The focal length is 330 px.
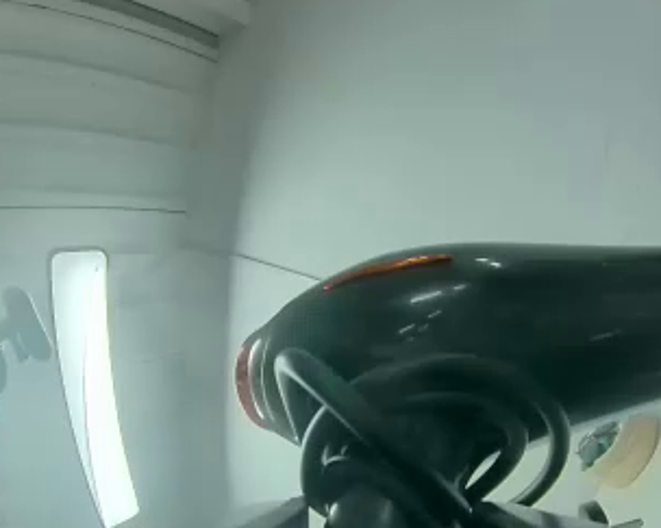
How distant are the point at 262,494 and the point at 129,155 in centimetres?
166.6

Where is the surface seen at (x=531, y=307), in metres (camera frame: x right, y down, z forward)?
(0.068, 0.012, 0.099)

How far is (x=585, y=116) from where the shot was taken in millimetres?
612

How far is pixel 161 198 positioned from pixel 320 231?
909mm

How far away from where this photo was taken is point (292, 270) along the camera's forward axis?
1.171m

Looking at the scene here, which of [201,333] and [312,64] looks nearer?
[312,64]

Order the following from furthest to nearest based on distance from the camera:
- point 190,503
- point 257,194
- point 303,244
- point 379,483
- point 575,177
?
point 190,503
point 257,194
point 303,244
point 575,177
point 379,483

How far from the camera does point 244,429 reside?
4.572 ft

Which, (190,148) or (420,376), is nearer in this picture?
(420,376)

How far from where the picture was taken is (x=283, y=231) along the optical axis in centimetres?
120.0

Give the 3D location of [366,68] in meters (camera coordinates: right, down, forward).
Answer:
(0.092, -0.611, 0.997)

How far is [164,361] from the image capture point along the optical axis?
1.651 m

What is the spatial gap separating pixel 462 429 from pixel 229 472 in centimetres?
187.4

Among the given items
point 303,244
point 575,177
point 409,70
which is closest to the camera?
point 575,177

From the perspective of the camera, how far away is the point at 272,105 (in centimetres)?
126.1

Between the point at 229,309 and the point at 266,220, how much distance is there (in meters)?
0.435

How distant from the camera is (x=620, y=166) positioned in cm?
56.3

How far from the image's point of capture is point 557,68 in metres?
0.653

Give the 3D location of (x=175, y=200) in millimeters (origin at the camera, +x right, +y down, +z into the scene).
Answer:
(-744, -320, 1595)

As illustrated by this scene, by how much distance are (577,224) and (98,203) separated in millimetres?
1690

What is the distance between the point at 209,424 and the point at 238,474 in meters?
0.308

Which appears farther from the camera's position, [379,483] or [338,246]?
[338,246]

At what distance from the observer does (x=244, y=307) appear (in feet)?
4.431
